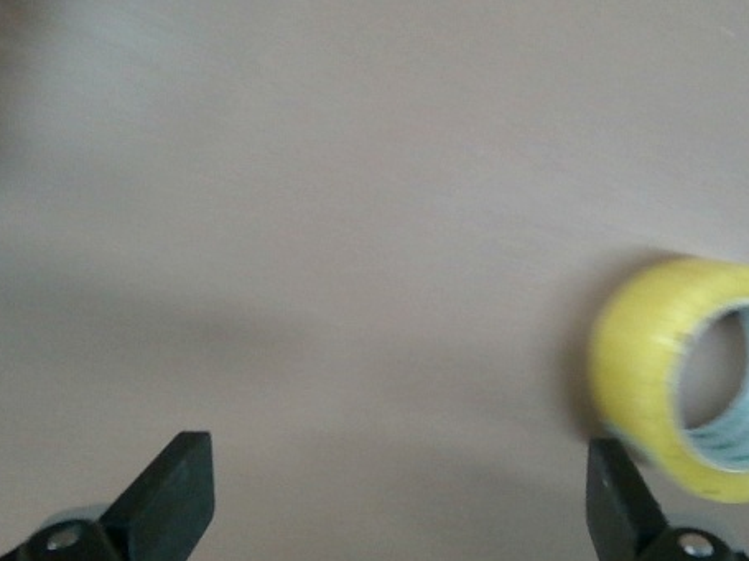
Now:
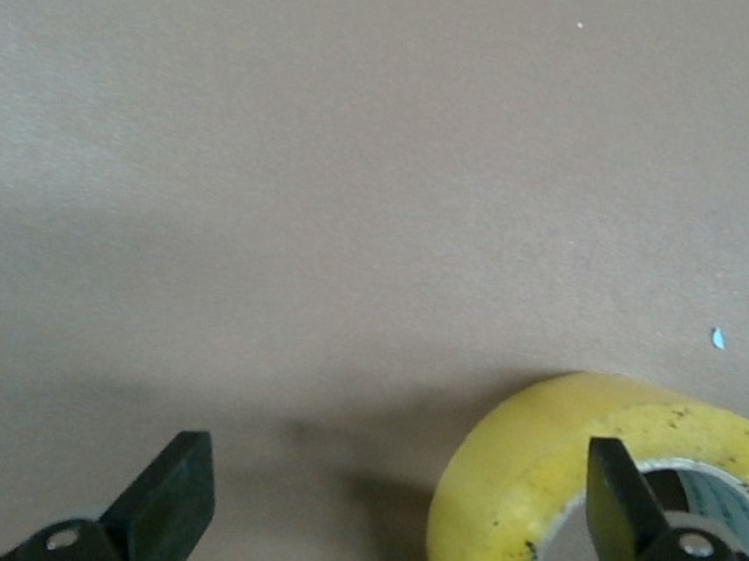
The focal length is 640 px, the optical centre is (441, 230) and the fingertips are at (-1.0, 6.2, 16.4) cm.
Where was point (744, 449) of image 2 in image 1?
out of view
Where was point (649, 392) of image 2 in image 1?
[745, 265]
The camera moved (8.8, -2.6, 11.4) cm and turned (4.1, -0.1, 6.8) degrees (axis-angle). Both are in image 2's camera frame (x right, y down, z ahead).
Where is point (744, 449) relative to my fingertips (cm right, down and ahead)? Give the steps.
Match in image 1: out of view, so can't triangulate
Estimated depth ~ 16.6 cm
Right of the camera = (x - centre x) * depth / focal length = (744 - 441) * 16.6 / 640 = 7.9 cm
Down from the camera = (y - centre y) * depth / focal length = (449 - 230) * 16.6 / 640 = 5.7 cm
Offset = (right, down, depth) - fingertips = (7.9, 5.7, 16.6) - (-1.0, 6.2, 16.4) = (8.9, -0.5, 0.2) cm
Between the fingers? no
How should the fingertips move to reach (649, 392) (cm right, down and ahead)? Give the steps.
Match in image 1: (745, 265)
Lens distortion: small
With the camera's turn undone = (745, 265) rotated by (-4.1, 0.1, -6.8) degrees = (752, 275)
Shift in y = 275 - 392 = -117 px
Pixels from centre = 275 - 230 = 45 px
Depth = (focal length * move down - pixels from centre * move ahead) / shift = (640 * (-2.6) - 45 * 11.4) / (-117) = (-1664 - 513) / (-117) = -2177 / (-117) = 18.6 cm
Right of the camera = (x - centre x) * depth / focal length = (649 - 441) * 18.6 / 640 = 6.0 cm
Down from the camera = (y - centre y) * depth / focal length = (392 - 230) * 18.6 / 640 = 4.7 cm
Offset = (right, down, depth) - fingertips = (6.0, 4.7, 18.6) - (-1.0, 6.2, 16.4) = (7.0, -1.5, 2.2) cm
Between the fingers? no
